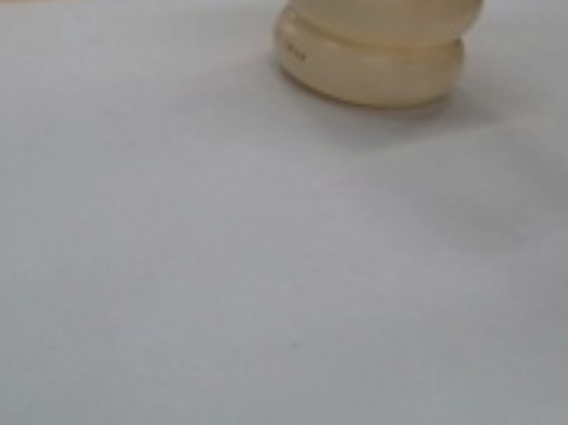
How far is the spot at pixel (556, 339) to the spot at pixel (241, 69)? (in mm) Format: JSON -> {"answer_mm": 218}
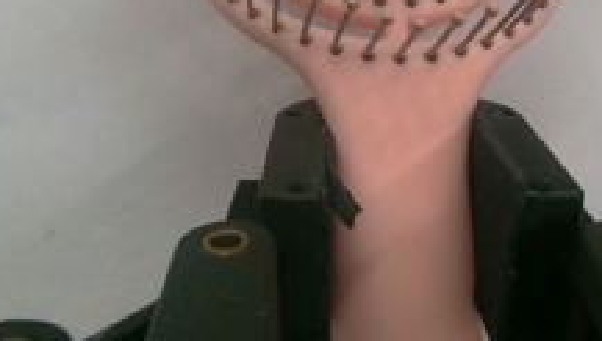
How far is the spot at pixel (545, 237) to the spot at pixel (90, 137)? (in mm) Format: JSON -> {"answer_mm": 103}
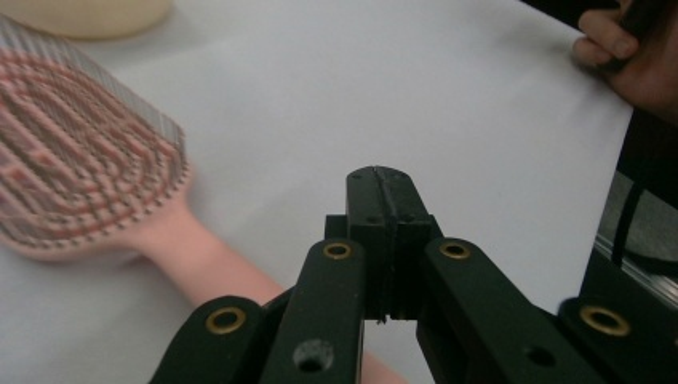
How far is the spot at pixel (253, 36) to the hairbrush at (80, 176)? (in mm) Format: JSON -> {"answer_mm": 158}
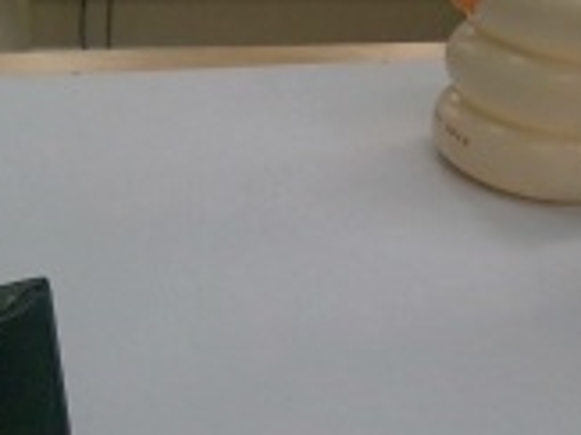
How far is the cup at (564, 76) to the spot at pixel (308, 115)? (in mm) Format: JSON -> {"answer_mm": 144}
